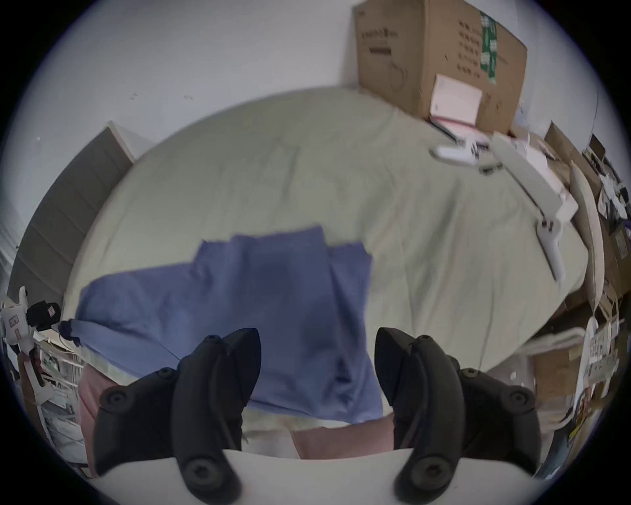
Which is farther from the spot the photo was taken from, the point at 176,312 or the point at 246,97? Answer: point at 246,97
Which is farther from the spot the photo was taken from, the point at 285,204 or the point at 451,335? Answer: point at 285,204
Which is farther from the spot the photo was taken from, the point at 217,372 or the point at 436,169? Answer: point at 436,169
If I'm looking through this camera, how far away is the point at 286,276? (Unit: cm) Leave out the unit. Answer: 19.6
